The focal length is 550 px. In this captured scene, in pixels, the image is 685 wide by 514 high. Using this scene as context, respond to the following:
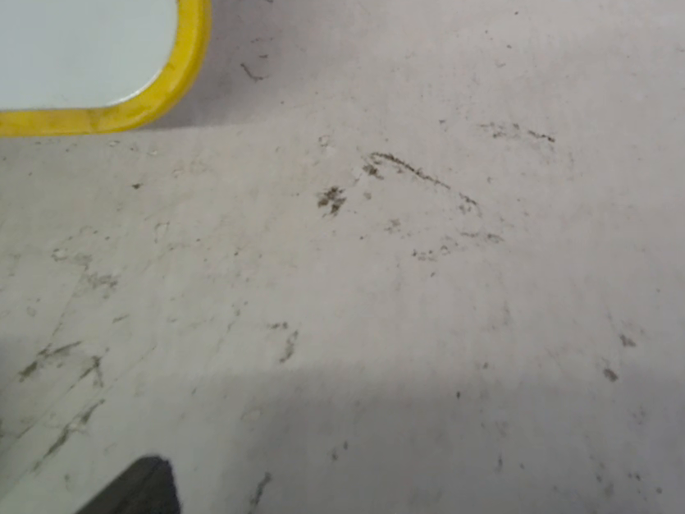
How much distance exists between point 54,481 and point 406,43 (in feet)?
0.462

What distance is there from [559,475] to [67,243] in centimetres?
13.3

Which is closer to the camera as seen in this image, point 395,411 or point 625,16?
point 395,411

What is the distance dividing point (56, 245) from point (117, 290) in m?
0.023

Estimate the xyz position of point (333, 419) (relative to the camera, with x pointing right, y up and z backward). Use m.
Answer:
(-0.001, -0.032, -0.130)

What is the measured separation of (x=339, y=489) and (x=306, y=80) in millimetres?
110

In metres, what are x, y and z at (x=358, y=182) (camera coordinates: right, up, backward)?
(0.005, 0.020, -0.155)

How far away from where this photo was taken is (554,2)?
0.581 ft

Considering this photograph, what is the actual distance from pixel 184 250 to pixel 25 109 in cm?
4.7

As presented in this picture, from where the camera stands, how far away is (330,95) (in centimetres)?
17.0

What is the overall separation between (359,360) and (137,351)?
0.052 metres

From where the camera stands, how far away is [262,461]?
129mm

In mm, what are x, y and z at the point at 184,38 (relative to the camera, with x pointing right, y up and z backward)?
(-35, 47, -126)

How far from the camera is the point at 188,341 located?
14.3 cm

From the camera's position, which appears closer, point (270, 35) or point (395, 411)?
point (395, 411)

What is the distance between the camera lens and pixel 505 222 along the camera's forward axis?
14.3cm

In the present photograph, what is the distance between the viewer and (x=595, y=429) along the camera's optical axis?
0.120 meters

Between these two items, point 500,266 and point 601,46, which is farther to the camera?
point 601,46

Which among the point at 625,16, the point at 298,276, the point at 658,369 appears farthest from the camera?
the point at 625,16

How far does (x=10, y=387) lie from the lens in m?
0.144

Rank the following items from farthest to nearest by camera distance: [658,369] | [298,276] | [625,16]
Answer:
[625,16] > [298,276] > [658,369]

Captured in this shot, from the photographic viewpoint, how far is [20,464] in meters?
0.136

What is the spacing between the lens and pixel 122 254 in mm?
156
